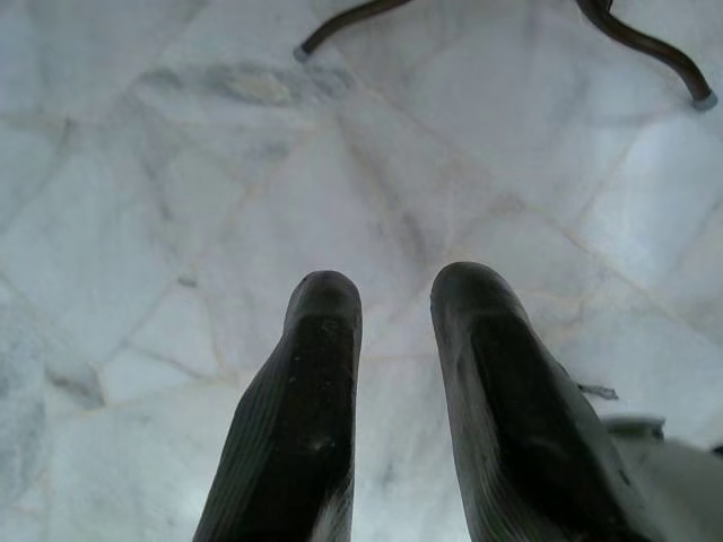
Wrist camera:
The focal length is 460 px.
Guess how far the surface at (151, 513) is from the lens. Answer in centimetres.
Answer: It's roughly 70.6 centimetres from the lens.
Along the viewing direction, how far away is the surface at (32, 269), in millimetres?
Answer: Its depth is about 830 millimetres.
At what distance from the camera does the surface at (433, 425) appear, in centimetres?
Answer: I'd estimate 65.2 centimetres.
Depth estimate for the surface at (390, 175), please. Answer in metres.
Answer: Approximately 0.714 metres.
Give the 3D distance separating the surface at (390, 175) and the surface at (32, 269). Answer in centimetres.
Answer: Close to 67.8 centimetres.
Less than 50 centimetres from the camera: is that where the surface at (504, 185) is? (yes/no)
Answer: No.
